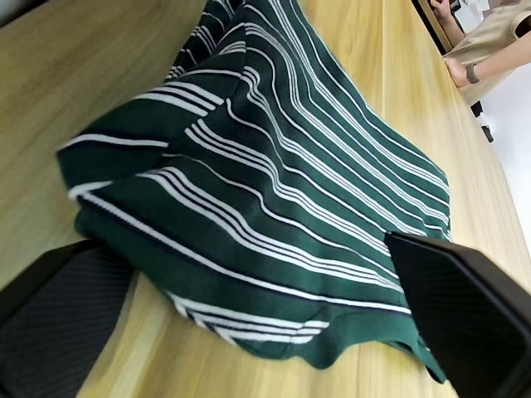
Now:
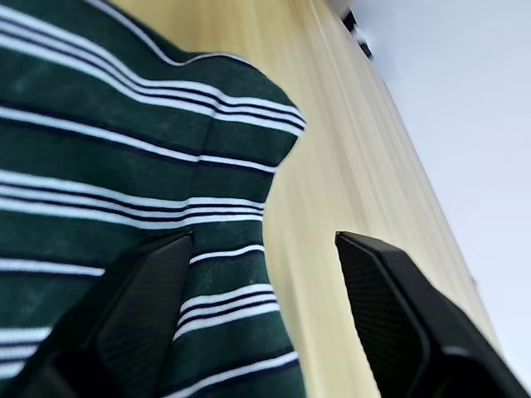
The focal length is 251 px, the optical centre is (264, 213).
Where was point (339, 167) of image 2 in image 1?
[486, 201]
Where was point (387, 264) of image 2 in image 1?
on the gripper
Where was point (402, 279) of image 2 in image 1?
on the gripper
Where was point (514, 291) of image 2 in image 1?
out of view
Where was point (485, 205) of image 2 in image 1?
out of view
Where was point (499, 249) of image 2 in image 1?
out of view
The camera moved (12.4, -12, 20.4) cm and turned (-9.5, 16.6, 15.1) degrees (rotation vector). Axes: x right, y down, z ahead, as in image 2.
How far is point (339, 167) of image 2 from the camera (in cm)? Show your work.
Same point in image 1: (486, 201)
Lens distortion: small
Corrected for the turn = (486, 201) rotated by (9.5, -16.6, -15.1) degrees = (373, 123)
Disparity in y = 123 - 167 = -44 px
Pixels from centre = 123 - 213 = -90 px
Depth = (focal length * move down - pixels from centre * move ahead) / disparity = (251 * (-12) - (-90) * 20.4) / (-44) = (-3012 - (-1836)) / (-44) = -1176 / (-44) = 26.7 cm
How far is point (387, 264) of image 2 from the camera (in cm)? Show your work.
Same point in image 1: it moves with the camera, so can't triangulate
Depth: about 6.7 cm
